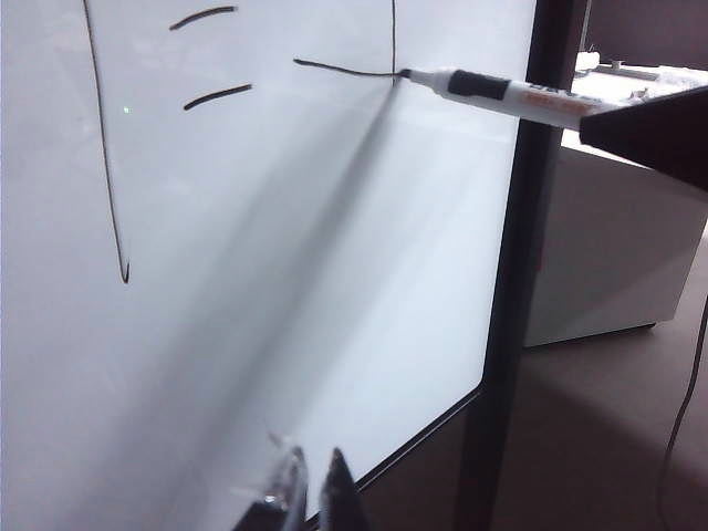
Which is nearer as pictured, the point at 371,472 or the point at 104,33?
the point at 104,33

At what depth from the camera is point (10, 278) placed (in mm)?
173

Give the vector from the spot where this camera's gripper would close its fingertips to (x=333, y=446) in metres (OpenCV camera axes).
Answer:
(-0.011, 0.086, 0.251)

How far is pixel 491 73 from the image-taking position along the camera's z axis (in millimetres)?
311

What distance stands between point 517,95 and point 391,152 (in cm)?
7.7

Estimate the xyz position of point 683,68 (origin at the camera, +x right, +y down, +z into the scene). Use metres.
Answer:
(0.793, -0.494, 1.249)

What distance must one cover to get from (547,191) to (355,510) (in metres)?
0.348

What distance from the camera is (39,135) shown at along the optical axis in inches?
6.43

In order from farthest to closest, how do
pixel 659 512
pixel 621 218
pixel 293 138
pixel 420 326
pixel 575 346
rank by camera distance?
pixel 575 346 → pixel 621 218 → pixel 659 512 → pixel 420 326 → pixel 293 138

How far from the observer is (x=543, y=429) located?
1262mm

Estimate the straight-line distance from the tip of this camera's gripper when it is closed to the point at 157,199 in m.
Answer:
0.141

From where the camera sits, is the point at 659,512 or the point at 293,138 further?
the point at 659,512

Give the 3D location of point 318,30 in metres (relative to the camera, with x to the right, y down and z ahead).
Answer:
(-0.020, -0.102, 0.218)

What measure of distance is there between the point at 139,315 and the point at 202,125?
83 mm

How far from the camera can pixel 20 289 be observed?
0.176 meters

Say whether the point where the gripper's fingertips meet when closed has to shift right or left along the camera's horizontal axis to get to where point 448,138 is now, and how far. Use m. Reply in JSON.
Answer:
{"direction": "right", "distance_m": 0.061}

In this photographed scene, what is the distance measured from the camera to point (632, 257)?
4.676ft

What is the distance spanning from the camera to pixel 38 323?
0.185m

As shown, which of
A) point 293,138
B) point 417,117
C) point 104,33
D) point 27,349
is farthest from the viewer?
point 417,117

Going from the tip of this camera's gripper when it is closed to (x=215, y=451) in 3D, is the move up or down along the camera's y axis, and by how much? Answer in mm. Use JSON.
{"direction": "down", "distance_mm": 61}

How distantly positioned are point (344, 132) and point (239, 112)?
0.059 metres

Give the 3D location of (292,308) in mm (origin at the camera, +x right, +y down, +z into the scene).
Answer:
(-38, 22, 270)

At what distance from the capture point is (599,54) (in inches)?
54.58

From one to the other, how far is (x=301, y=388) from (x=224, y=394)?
0.178 ft

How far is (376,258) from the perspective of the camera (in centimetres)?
30.3

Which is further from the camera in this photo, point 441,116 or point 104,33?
point 441,116

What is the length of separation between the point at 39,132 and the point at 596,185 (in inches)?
51.51
